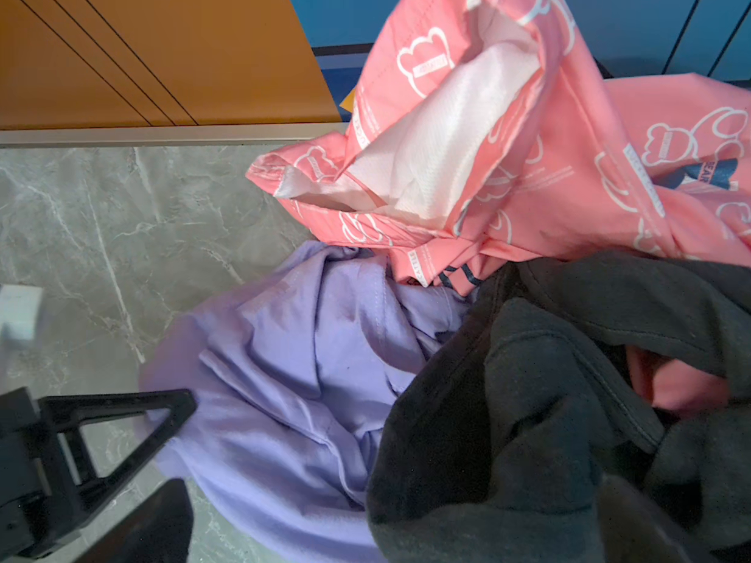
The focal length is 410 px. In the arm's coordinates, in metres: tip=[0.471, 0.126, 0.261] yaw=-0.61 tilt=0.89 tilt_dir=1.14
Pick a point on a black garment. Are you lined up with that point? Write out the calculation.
Black garment: at (523, 414)
Going straight down, the gripper lands at: (439, 476)
Error right in the picture ≈ 0.037 m
Error up in the picture ≈ 0.022 m
Picture right, in the arm's axes = (cos(yaw), sin(yaw)) = (cos(-0.61), sin(-0.61)) = (0.820, -0.573)
Picture up, in the arm's axes = (-sin(yaw), cos(yaw)) = (0.573, 0.820)
Move = error right × picture right + error up × picture up = 0.037 × (0.820, -0.573) + 0.022 × (0.573, 0.820) = (0.043, -0.003) m
Goal = tip + move = (0.471, 0.126) + (0.043, -0.003) = (0.514, 0.123) m
Length of the move = √(0.043² + (-0.003)²) = 0.043 m
Lined up (within 0.02 m)? 0.043 ≥ 0.02, so no
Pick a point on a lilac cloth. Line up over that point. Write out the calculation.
Lilac cloth: at (299, 353)
Going straight down, the gripper lands at: (439, 476)
Error right in the picture ≈ -0.111 m
Error up in the picture ≈ 0.074 m
Picture right, in the arm's axes = (cos(yaw), sin(yaw)) = (cos(-0.61), sin(-0.61)) = (0.820, -0.573)
Picture up, in the arm's axes = (-sin(yaw), cos(yaw)) = (0.573, 0.820)
Move = error right × picture right + error up × picture up = -0.111 × (0.820, -0.573) + 0.074 × (0.573, 0.820) = (-0.049, 0.124) m
Goal = tip + move = (0.471, 0.126) + (-0.049, 0.124) = (0.422, 0.250) m
Length of the move = √((-0.049)² + 0.124²) = 0.133 m
Lined up already (within 0.02 m)? 0.133 ≥ 0.02, so no
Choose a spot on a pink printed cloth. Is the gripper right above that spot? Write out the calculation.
Pink printed cloth: at (498, 158)
Going straight down, the gripper lands at: (439, 476)
Error right in the picture ≈ 0.036 m
Error up in the picture ≈ 0.109 m
Picture right, in the arm's axes = (cos(yaw), sin(yaw)) = (cos(-0.61), sin(-0.61)) = (0.820, -0.573)
Picture up, in the arm's axes = (-sin(yaw), cos(yaw)) = (0.573, 0.820)
Move = error right × picture right + error up × picture up = 0.036 × (0.820, -0.573) + 0.109 × (0.573, 0.820) = (0.092, 0.069) m
Goal = tip + move = (0.471, 0.126) + (0.092, 0.069) = (0.563, 0.195) m
Length of the move = √(0.092² + 0.069²) = 0.115 m
Lined up (within 0.02 m)? 0.115 ≥ 0.02, so no
